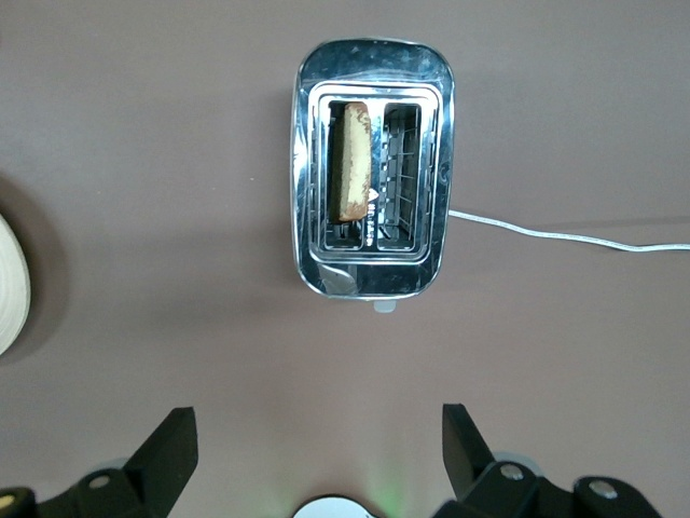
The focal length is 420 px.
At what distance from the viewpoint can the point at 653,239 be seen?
23.79 inches

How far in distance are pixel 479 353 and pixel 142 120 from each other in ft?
1.898

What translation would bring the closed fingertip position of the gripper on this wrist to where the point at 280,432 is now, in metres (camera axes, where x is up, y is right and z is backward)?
(-0.210, -0.094, -0.490)

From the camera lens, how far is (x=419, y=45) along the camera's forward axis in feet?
1.227

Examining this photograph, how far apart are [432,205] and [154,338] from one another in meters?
0.452

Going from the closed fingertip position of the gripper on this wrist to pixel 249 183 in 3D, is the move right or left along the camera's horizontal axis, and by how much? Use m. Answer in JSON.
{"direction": "left", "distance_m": 0.122}

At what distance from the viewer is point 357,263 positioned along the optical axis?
16.26 inches

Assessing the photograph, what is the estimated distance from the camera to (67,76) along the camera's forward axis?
0.525m

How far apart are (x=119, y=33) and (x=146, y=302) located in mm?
353

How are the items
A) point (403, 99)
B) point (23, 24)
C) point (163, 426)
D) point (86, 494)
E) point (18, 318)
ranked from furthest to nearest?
point (18, 318) > point (23, 24) > point (403, 99) > point (163, 426) > point (86, 494)

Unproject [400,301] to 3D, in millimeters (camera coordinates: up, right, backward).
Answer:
(-60, 78, -613)

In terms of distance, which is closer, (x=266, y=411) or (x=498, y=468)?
(x=498, y=468)

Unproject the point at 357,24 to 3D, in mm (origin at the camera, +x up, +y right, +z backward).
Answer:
(299, 12, -524)

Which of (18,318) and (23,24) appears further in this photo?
(18,318)

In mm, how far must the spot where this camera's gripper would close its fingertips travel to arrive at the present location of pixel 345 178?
243

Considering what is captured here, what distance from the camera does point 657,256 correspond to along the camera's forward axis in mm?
611

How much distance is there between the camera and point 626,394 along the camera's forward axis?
66.3 centimetres

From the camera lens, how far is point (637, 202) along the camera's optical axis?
0.591m

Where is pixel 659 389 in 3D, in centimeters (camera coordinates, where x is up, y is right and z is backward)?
(-20.6, 50.0, -66.3)

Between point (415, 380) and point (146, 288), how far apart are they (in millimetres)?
421

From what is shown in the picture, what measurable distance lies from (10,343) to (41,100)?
1.081 ft

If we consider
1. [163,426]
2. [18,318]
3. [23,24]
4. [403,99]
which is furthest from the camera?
[18,318]

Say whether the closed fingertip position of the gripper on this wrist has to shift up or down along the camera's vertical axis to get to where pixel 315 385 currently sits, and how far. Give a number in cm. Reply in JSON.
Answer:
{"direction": "down", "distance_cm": 13.1}

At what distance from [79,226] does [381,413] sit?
0.518 metres

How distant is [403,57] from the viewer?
373 millimetres

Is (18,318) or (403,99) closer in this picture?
(403,99)

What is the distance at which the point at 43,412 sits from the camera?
63.0cm
